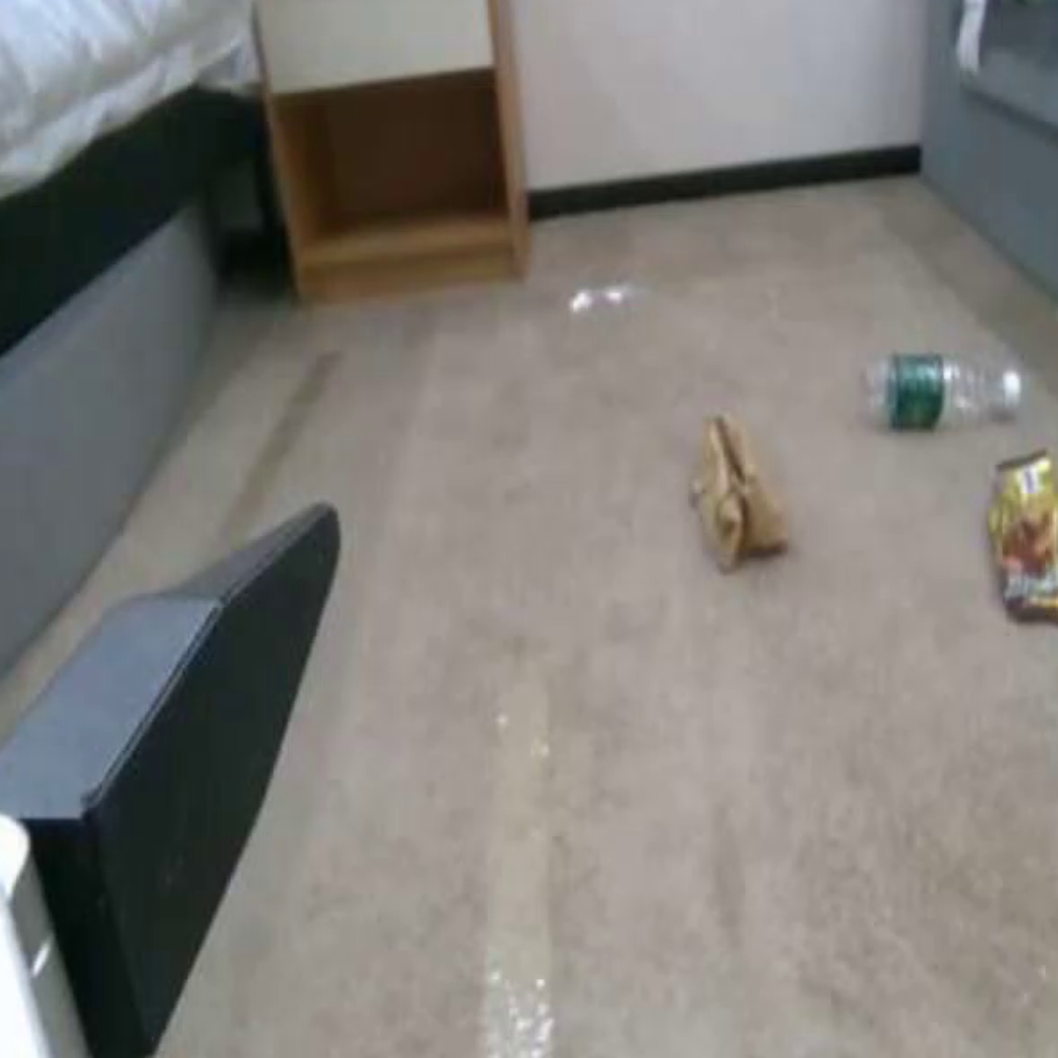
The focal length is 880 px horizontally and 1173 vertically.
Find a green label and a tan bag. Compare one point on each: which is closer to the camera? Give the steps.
Green label: at (917, 376), depth ~ 99.3 cm
Tan bag: at (744, 522), depth ~ 83.6 cm
Comparison: 83.6 < 99.3
Closer to the camera: tan bag
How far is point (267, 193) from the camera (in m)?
1.690
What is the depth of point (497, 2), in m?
1.418
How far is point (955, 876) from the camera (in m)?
0.561
